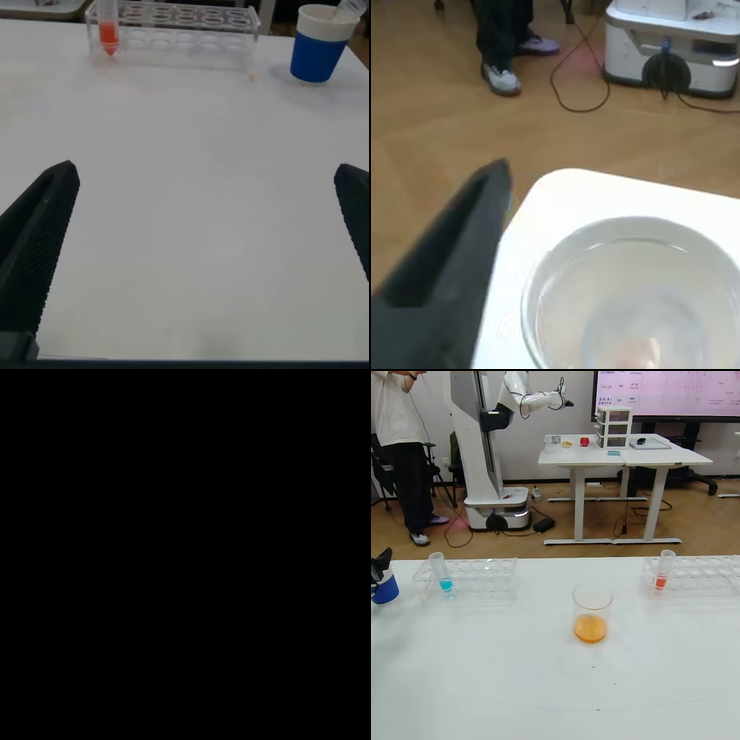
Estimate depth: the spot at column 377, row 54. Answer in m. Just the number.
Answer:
2.14
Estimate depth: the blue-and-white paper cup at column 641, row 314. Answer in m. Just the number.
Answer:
0.14
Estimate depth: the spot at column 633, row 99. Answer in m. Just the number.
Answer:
1.77
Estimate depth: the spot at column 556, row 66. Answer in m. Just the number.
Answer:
2.01
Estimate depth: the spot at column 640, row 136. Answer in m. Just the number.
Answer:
1.57
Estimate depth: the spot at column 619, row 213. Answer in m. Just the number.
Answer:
0.29
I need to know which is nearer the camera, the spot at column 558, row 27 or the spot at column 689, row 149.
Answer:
spot at column 689, row 149
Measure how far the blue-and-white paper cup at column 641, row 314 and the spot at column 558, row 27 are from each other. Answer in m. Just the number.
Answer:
2.37
